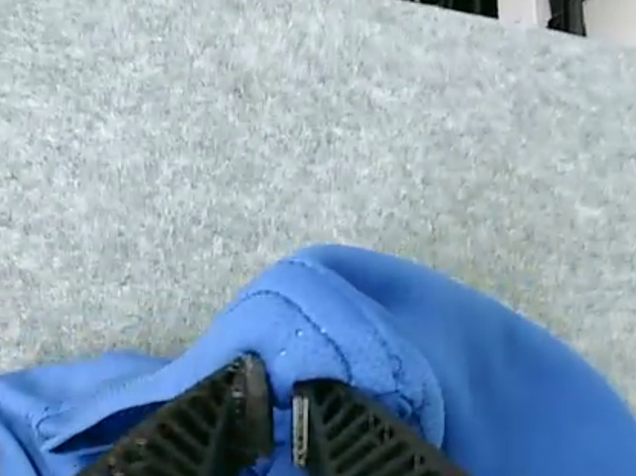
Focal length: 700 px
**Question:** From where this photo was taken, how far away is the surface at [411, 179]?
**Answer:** 35.1 cm

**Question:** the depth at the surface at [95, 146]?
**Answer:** 32.9 cm

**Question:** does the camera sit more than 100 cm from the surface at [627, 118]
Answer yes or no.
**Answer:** no

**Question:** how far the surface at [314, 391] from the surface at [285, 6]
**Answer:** 28.6 cm

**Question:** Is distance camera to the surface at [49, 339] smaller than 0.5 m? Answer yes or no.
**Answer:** yes

